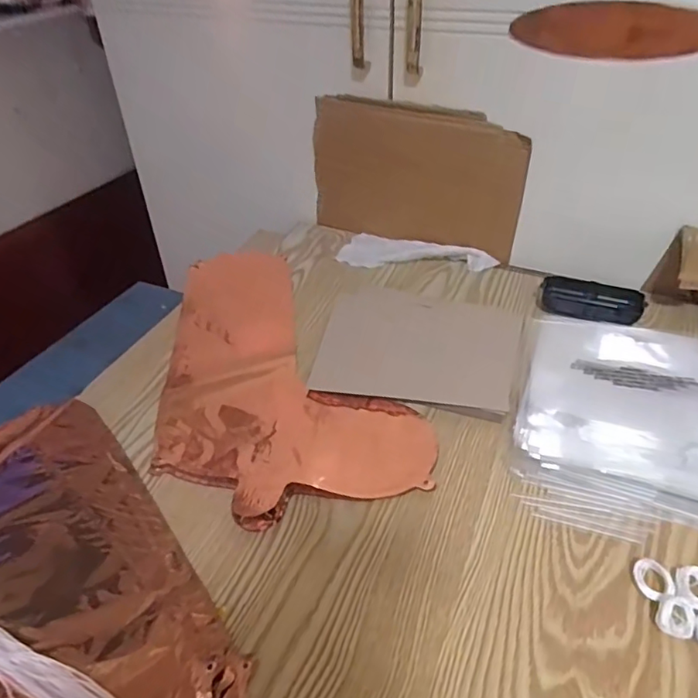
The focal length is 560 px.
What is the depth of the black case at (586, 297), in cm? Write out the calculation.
Edges: (539, 292), (644, 309)
Physical span ~ 12.1 cm
Span in the image = sqrt((644 - 539)**2 + (309 - 292)**2) = 106 px
Depth = focal length * physical span / span in the image = 560 * 12.1 / 106 = 63.9 cm
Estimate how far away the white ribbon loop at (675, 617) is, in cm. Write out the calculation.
Edges: (676, 596), (676, 638)
Physical span ~ 2.8 cm
Span in the image = 638 - 596 = 42 px
Depth = focal length * physical span / span in the image = 560 * 2.8 / 42 = 37.3 cm
